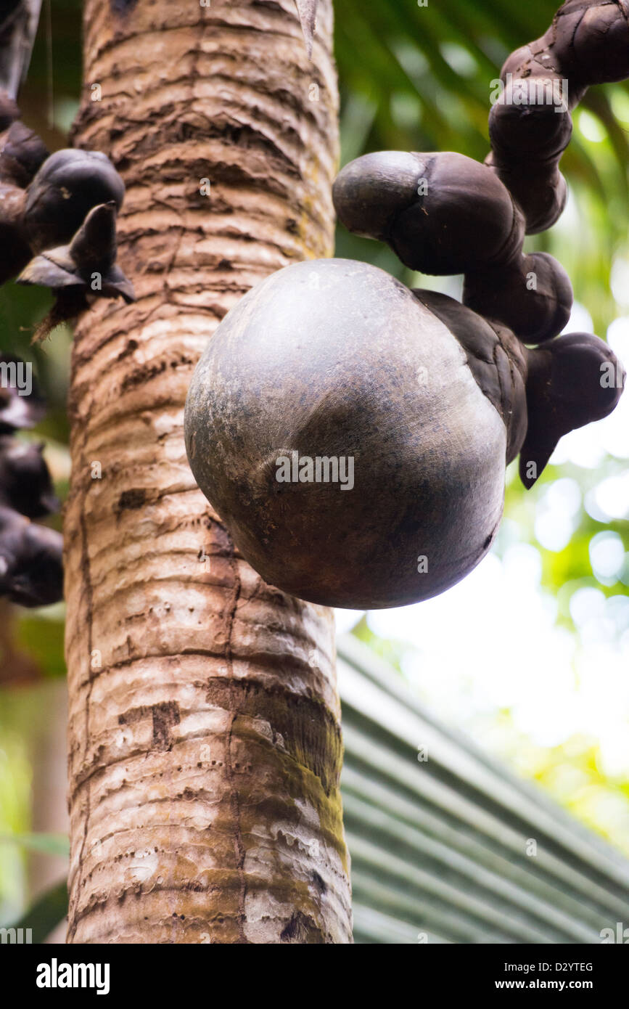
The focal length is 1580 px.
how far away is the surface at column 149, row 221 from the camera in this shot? By my estimate, the surface at column 149, row 221 is 1.76 m from the camera.
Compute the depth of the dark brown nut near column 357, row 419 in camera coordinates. The photo places the dark brown nut near column 357, row 419 at a depth of 1.26 m.
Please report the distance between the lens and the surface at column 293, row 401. From where the picture was taken, the surface at column 293, row 401 is about 1.26 m away.
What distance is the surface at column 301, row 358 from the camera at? Relative to the camera, the surface at column 301, row 358 sits at a depth of 1.26 m.
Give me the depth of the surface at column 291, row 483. The surface at column 291, row 483 is at a depth of 1.27 m.
